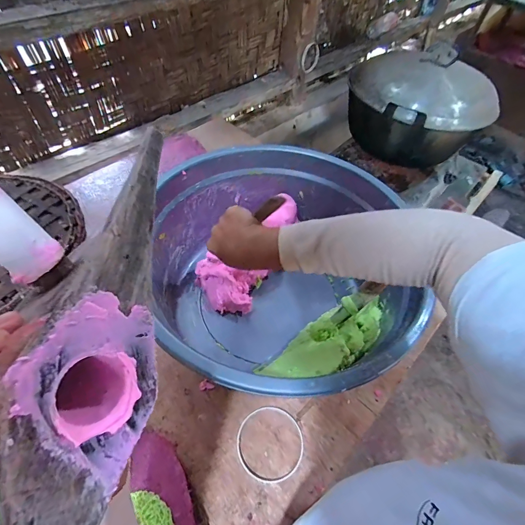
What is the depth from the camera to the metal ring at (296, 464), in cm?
42.2
